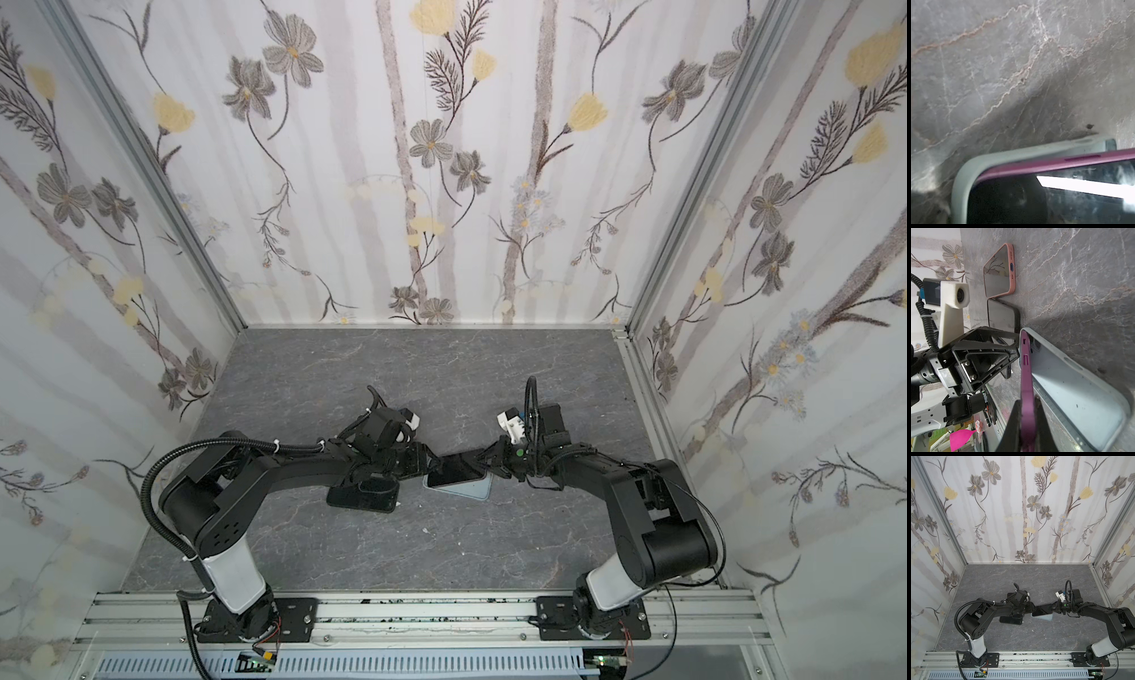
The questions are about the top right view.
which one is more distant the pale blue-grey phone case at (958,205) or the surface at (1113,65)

The surface at (1113,65) is further.

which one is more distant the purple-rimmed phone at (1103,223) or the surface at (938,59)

The purple-rimmed phone at (1103,223) is further.

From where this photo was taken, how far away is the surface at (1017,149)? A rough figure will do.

Its depth is about 13 centimeters.

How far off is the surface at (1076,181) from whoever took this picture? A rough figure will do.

Looks like 11 centimeters.

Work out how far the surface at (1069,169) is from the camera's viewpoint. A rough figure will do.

10 centimeters from the camera.

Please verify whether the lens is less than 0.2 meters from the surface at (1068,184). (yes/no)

yes

